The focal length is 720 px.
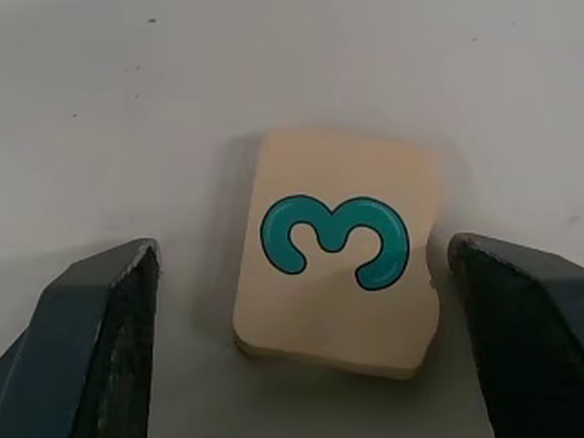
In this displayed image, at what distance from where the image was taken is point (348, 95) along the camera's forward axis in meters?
0.12

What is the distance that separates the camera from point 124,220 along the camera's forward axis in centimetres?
10.8

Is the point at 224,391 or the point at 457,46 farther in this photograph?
the point at 457,46

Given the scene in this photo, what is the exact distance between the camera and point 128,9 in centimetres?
12.6

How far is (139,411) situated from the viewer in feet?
0.28

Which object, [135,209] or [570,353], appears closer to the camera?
[570,353]

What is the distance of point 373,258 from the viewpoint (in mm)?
104

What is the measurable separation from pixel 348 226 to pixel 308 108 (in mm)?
23

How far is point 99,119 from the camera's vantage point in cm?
11.6

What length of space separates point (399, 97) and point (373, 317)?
40mm

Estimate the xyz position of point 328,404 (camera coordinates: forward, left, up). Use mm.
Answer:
(99, -5, -25)

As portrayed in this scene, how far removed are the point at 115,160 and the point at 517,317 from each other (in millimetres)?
65

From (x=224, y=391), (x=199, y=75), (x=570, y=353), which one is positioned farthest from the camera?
(x=199, y=75)

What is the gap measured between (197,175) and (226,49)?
0.085ft

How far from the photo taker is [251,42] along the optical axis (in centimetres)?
12.4

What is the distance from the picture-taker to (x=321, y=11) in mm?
128

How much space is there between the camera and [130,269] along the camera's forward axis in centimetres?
8.0

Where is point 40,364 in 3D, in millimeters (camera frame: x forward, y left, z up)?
(64, 23, -13)

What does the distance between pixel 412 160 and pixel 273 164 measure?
0.02 metres

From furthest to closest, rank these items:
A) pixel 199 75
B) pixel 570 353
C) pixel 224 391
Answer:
pixel 199 75 > pixel 224 391 > pixel 570 353

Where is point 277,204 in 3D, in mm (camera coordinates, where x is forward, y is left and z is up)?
(107, 2, 2)
